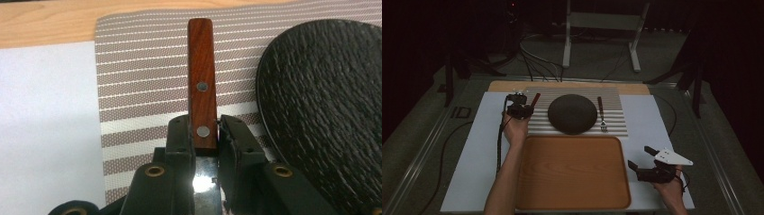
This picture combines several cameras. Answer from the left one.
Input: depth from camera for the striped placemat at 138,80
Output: 8.4 inches
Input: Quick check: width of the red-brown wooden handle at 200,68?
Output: 0.5 inches
